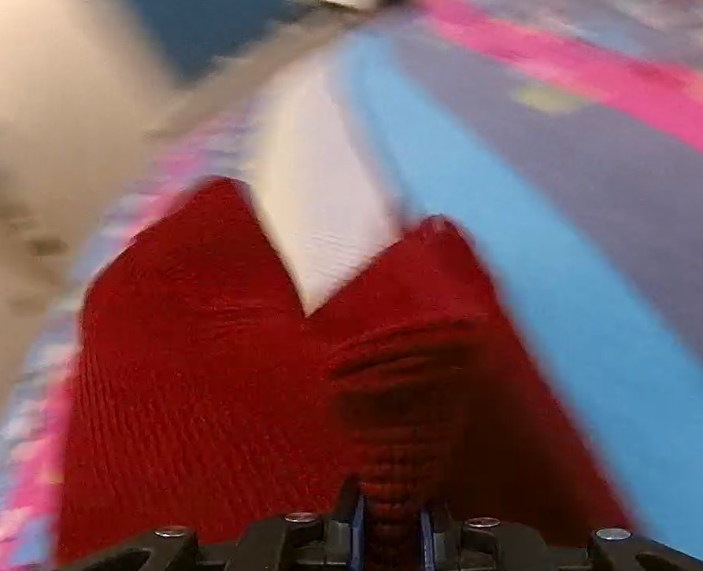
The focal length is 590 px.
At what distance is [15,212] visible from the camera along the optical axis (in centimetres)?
195.5

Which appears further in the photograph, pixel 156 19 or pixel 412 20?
pixel 156 19

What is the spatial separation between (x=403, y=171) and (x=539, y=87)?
185 mm

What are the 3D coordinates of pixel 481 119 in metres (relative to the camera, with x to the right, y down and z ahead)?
(0.138, -0.183, 0.617)

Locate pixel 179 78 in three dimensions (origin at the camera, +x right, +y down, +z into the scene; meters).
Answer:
(-0.830, -1.007, 2.639)

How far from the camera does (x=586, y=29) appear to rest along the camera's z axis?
28.50 inches

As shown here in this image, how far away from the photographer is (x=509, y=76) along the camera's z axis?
0.70 meters

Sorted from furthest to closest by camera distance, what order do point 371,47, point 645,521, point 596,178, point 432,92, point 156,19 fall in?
point 156,19 → point 371,47 → point 432,92 → point 596,178 → point 645,521

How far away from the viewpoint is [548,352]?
0.30 m

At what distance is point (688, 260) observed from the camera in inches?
11.59

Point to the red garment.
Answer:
(212, 378)

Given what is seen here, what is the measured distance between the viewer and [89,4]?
2083 mm

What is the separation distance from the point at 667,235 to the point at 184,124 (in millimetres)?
2098

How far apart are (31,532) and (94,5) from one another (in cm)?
232.3

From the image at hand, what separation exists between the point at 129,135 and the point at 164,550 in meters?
2.28

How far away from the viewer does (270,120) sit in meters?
1.21

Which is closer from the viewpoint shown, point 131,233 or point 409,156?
point 409,156

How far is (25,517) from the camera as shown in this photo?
19.08 inches
